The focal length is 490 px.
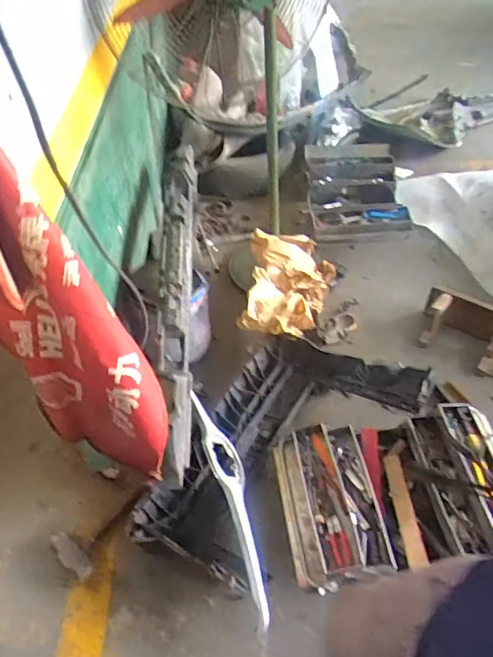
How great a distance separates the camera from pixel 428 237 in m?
2.12

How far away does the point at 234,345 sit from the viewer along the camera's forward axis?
1.93 metres

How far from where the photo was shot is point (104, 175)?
4.785ft

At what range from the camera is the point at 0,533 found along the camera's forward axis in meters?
1.46

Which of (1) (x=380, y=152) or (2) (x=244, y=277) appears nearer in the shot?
(2) (x=244, y=277)

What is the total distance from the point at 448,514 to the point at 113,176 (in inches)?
54.90

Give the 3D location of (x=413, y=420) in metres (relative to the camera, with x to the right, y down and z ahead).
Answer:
(0.505, 0.279, 1.493)

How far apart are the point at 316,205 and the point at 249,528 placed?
62.52 inches

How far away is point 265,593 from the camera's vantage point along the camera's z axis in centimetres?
125.1

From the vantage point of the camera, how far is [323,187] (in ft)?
7.79

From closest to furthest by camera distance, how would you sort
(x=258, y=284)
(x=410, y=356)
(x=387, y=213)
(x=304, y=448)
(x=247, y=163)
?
(x=304, y=448) < (x=258, y=284) < (x=410, y=356) < (x=387, y=213) < (x=247, y=163)

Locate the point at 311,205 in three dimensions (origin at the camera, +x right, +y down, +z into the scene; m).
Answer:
(0.316, -0.592, 2.378)

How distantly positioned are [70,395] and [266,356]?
777 mm

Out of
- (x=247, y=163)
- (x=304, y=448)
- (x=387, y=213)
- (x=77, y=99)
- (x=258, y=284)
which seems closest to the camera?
(x=77, y=99)

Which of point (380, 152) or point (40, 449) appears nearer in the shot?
point (40, 449)

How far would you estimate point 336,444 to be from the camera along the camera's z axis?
1469 mm

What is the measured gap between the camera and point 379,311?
2.07 metres

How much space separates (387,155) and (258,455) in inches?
69.35

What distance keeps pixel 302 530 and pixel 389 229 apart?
132.7cm

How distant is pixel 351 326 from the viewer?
75.74 inches

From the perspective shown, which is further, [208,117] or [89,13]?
[208,117]

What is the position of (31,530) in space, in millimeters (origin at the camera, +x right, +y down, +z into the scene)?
(-633, 597, 1451)

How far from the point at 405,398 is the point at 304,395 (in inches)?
13.13
